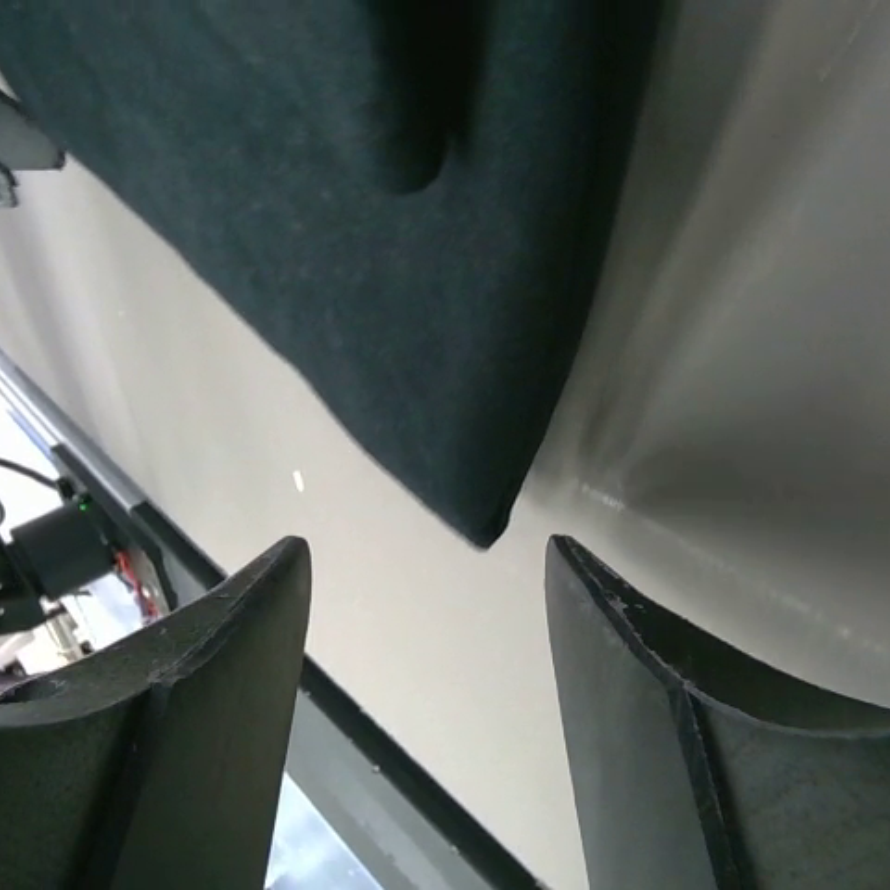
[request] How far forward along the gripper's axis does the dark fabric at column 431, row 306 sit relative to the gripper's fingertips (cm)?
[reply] 2.6
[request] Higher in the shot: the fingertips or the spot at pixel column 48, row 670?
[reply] the fingertips
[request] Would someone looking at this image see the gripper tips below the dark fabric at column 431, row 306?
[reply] yes
